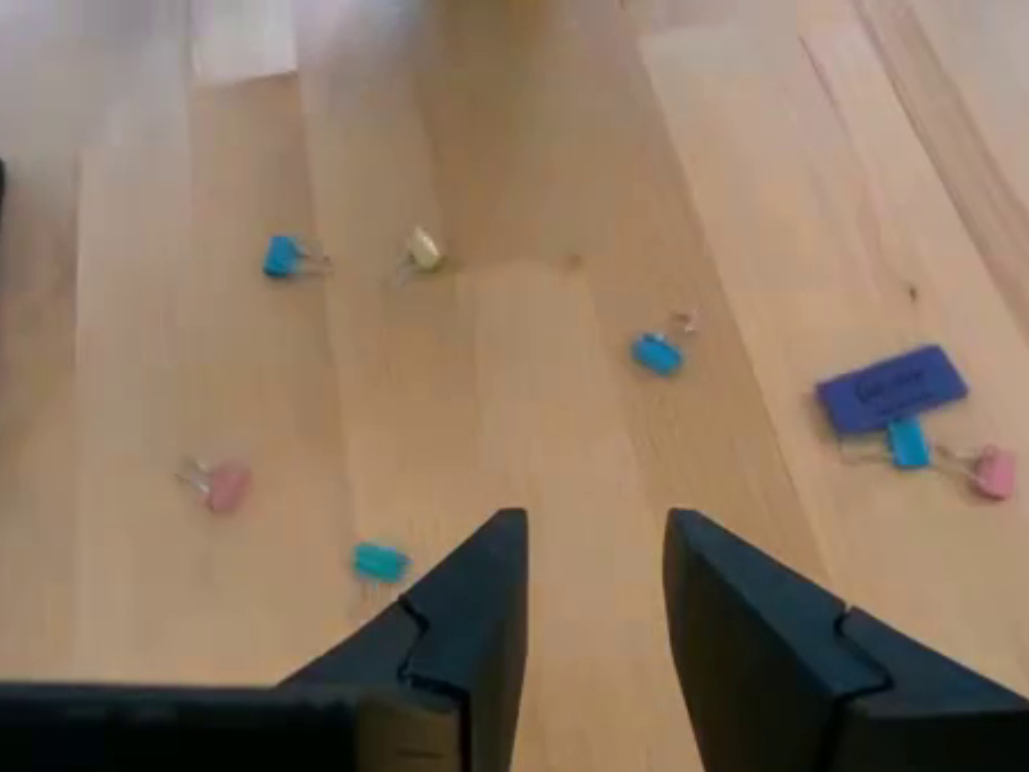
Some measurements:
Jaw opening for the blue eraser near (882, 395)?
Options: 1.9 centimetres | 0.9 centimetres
1.9 centimetres
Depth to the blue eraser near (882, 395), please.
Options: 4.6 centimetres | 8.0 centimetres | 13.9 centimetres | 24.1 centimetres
24.1 centimetres
